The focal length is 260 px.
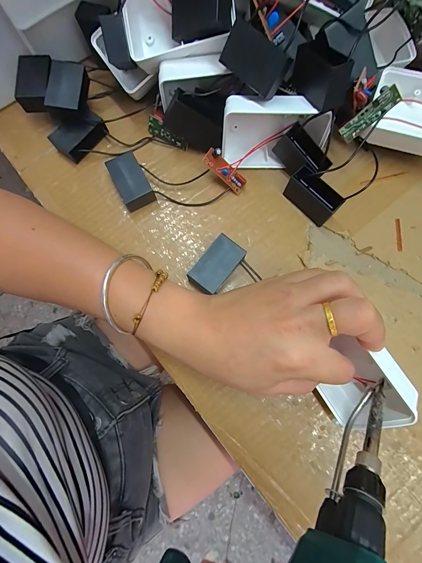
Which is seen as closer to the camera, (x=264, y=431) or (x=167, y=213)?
(x=264, y=431)

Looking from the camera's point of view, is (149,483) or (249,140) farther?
(149,483)

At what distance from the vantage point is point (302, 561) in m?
0.13

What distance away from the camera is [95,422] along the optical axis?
313mm

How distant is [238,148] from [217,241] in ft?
0.34

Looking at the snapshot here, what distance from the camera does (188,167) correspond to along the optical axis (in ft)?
0.85

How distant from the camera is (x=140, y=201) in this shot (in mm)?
247

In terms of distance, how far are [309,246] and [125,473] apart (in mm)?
334

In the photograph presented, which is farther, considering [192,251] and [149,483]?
[149,483]

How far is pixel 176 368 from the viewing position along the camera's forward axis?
0.716 ft

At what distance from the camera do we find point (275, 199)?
0.826ft

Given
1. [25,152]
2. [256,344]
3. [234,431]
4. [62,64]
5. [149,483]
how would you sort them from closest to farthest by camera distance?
[256,344]
[234,431]
[62,64]
[25,152]
[149,483]

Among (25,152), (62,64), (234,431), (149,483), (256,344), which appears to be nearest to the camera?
(256,344)

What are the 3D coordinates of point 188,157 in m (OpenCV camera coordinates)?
(-0.022, -0.123, 0.261)

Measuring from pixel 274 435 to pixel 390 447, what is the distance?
90 mm

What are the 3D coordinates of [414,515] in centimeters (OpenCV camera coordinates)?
(15.1, 17.4, 19.5)

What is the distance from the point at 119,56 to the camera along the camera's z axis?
0.21 meters

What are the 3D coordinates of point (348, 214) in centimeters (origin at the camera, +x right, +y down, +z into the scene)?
(12.7, -6.2, 24.4)

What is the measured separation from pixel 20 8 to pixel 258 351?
0.31 metres

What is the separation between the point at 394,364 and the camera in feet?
0.57

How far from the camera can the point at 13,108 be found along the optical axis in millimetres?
272

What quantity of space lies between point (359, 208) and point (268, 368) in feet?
0.60

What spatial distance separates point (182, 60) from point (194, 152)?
0.07 meters
